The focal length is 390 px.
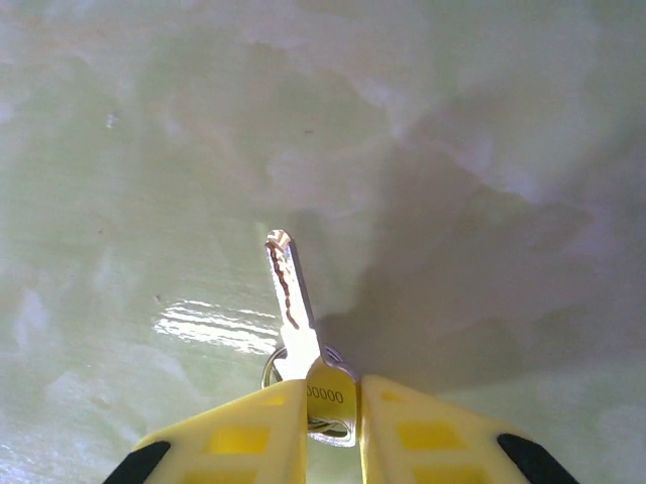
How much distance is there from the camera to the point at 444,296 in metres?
0.09

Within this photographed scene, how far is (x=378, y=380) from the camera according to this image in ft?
0.28

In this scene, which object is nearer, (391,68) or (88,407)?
(391,68)

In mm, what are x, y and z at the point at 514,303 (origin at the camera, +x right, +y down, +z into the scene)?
(42, 13, 87)

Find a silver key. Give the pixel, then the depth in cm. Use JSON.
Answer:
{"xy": [288, 292], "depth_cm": 9.2}

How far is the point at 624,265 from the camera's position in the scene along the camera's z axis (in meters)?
0.08

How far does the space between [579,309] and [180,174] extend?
9.7cm

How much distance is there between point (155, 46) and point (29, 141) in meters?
0.04

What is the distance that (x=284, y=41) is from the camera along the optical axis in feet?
0.29

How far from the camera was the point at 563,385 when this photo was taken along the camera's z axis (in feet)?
0.29

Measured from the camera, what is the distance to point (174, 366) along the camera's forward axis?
10.6cm

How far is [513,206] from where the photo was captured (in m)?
0.08

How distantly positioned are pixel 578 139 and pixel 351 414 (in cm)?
7.5

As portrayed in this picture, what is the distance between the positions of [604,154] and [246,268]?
8.2cm

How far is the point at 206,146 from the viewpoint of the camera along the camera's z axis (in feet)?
0.31

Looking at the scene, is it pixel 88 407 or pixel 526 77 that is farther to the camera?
pixel 88 407

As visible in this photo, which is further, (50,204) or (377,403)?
(50,204)

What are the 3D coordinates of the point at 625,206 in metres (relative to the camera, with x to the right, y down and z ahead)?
(0.062, -0.008, 0.080)
